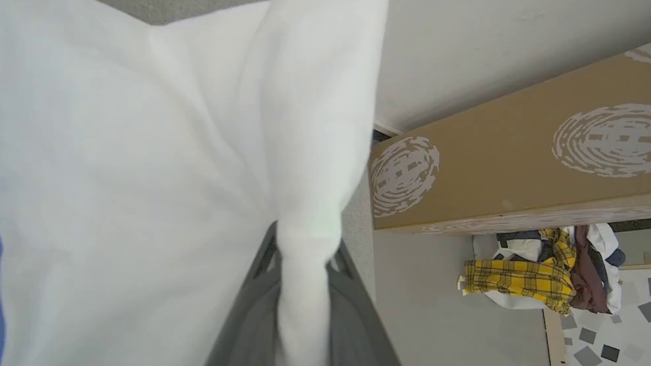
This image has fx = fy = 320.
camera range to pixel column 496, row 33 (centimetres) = 55.8
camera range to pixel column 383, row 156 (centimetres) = 93.4
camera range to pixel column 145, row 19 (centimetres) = 20.4
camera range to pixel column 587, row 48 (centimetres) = 58.5
